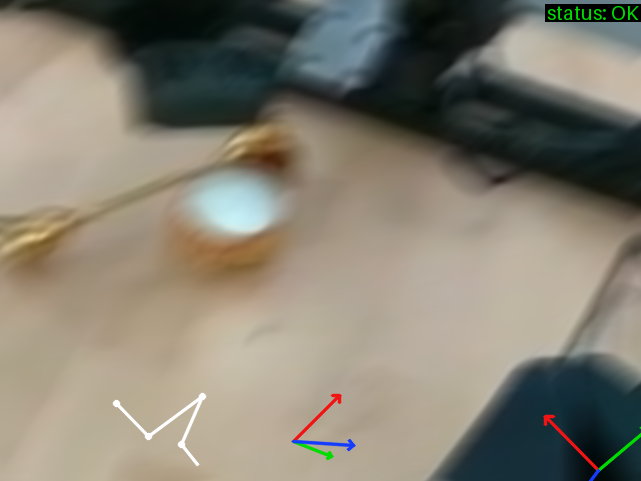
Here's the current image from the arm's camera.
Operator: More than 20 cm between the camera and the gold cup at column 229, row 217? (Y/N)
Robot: Y
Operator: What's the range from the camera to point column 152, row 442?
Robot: Around 51.2 cm
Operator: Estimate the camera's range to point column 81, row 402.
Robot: Around 52.2 cm
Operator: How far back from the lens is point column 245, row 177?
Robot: Around 59.1 cm
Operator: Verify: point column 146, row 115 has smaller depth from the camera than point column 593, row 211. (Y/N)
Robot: Y
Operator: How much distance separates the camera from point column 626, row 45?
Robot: Around 224.0 cm
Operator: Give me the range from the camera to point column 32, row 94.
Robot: Around 66.1 cm
